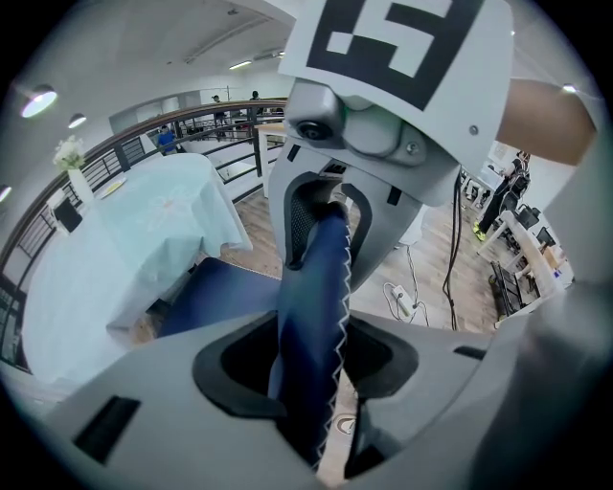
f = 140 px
### So how far away from us is the surface at (332,162) in this picture? No need to be exact. Don't use digits.
Eight centimetres

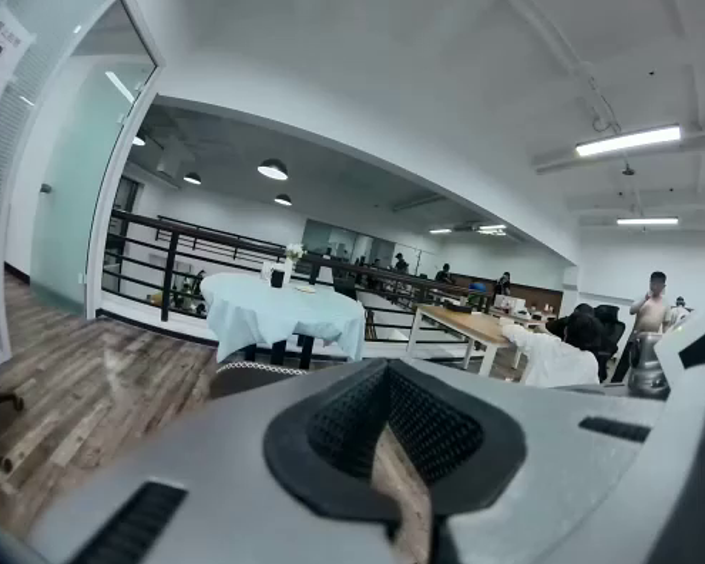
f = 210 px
### So how far away from us is the surface at (568,145) in this picture? No need to be exact. Don't use digits.
Two hundred six centimetres

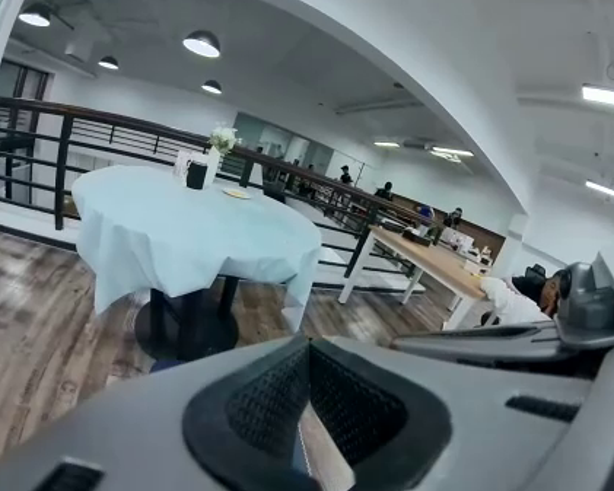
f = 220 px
### So how far away from us is the surface at (500,235) in this picture? No need to be exact. Don't use digits.
Four hundred sixty-six centimetres

